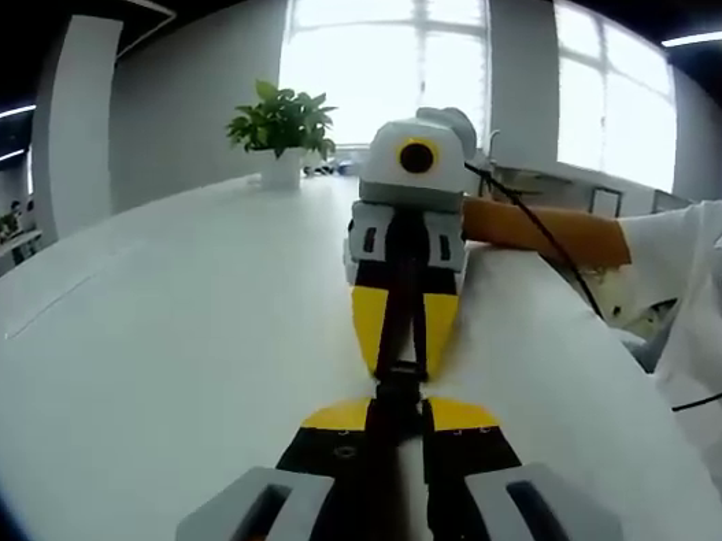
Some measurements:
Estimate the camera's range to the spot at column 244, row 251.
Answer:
The distance from the camera to the spot at column 244, row 251 is 32.2 centimeters.
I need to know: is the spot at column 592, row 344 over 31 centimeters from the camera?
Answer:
no
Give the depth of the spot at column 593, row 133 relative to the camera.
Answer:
From where the picture was taken, the spot at column 593, row 133 is about 174.7 centimeters away.
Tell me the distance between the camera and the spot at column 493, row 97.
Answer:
The spot at column 493, row 97 sits 183.7 centimeters from the camera.
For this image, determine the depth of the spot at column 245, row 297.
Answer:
The depth of the spot at column 245, row 297 is 22.2 centimeters.
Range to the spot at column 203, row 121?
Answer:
The scene depth at the spot at column 203, row 121 is 213.4 centimeters.
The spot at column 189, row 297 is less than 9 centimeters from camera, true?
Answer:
no
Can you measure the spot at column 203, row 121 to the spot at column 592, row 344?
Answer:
The straight-line distance between the spot at column 203, row 121 and the spot at column 592, row 344 is 294.1 centimeters.
